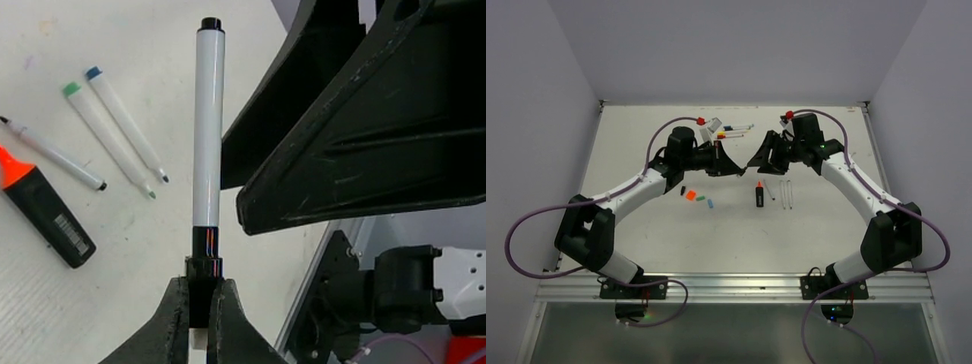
Camera-to-small black pen cap at column 210, row 24 range in mm? A rough figure will do.
154 mm
Out of the white pen at column 208, row 136 and point column 11, row 128, which is closer in?
the white pen at column 208, row 136
What's the depth of point column 422, row 141 in this frame in mm? A rough figure will do.
150 mm
Depth-wise, how much farther is point column 315, row 132 than point column 133, row 345 in mm? A rough figure will do.
55 mm
Give me the depth of point column 155, row 167. In mm, please. A rough figure will do.
395 mm
Estimate the camera's range to point column 405, row 226. In mm, please. A rough figure will do.
817 mm
What depth does the camera see point column 233, row 220 at in mm? A rough figure will do.
467 mm
Work out how far the white pen at column 208, row 136 is from the small black pen cap at column 210, row 24. In mm, please. A rough figure will do.
38 mm
